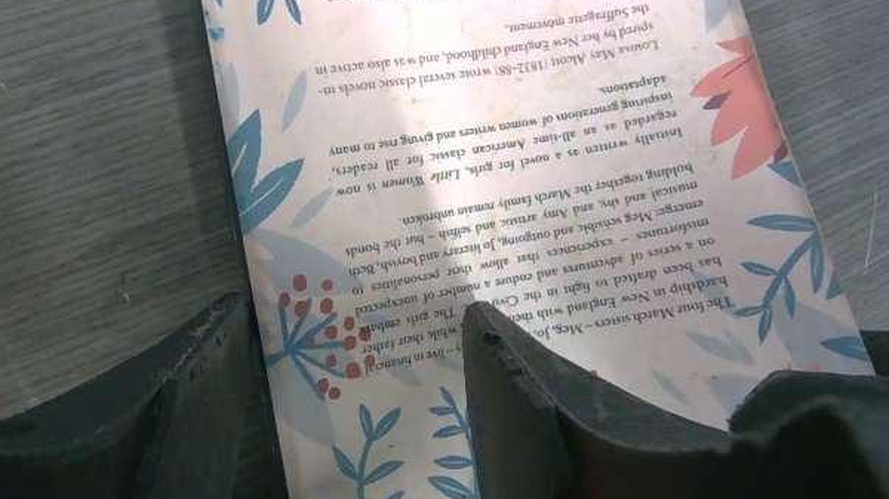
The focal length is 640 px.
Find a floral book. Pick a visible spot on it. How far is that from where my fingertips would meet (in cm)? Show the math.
Where the fingertips would meet: at (354, 309), depth ≈ 14.9 cm
Floral book: at (507, 147), depth ≈ 15.2 cm
Forward = object depth − fingertip depth = 15.2 − 14.9 = 0.3 cm
Right of the fingertips ≈ 3.6 cm
Down from the fingertips ≈ -3.8 cm
Distance = √(forward² + right² + down²) = √(0.3² + 3.6² + (-3.8)²) = 5.2 cm
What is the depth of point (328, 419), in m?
0.142
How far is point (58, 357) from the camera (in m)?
0.149
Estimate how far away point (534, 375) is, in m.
0.093
